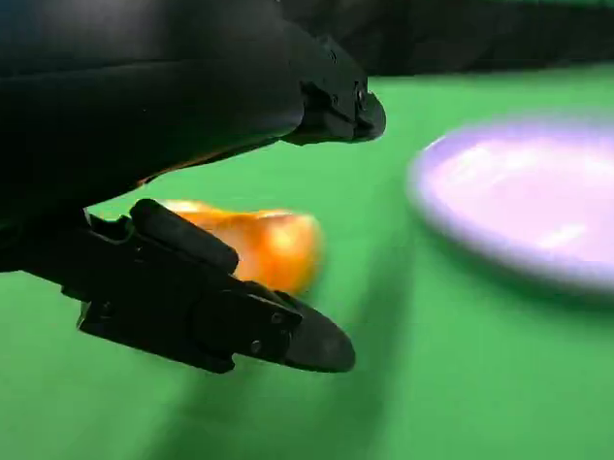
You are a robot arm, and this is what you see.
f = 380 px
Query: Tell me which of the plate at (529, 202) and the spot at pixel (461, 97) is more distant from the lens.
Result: the spot at pixel (461, 97)
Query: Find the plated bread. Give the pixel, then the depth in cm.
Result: not in the image
